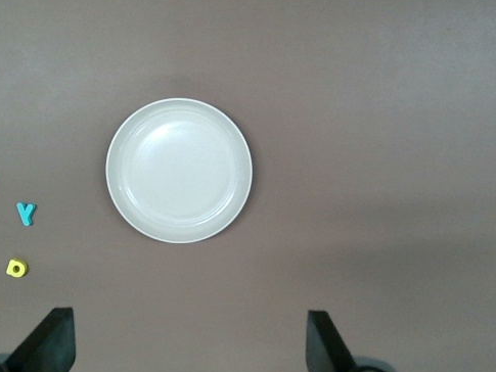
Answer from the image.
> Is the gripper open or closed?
Open
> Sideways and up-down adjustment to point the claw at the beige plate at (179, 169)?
Left by 4 centimetres and up by 2 centimetres.
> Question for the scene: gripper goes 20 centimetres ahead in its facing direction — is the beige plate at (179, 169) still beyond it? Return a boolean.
True
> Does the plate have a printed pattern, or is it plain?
It's plain
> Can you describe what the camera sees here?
A round white plate sits on a plain greyish-brown surface, with a small blue letter Y and a small yellow letter-shaped piece off to its left. Two dark gripper fingers show at the bottom edge of the view.
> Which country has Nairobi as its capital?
Kenya
